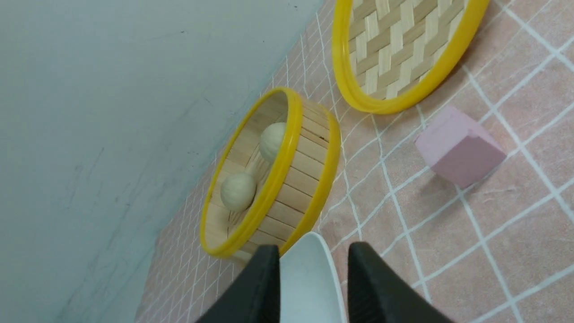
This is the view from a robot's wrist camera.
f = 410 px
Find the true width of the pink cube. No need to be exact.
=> The span of the pink cube from edge to edge is 5 cm.
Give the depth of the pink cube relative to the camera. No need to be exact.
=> The z-distance from the camera to the pink cube is 25 cm.
